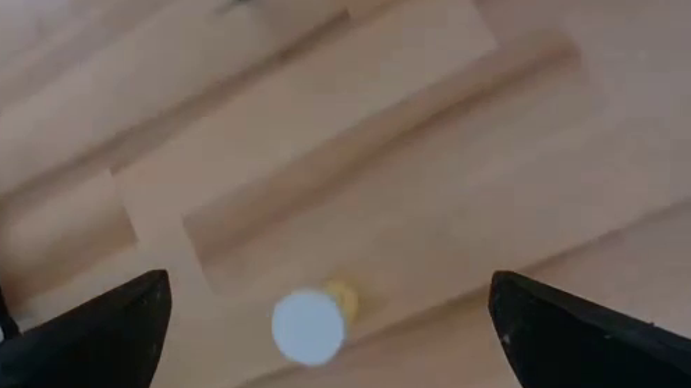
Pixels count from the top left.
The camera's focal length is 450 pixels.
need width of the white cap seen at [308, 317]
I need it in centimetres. 2.7
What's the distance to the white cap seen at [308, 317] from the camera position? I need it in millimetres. 161
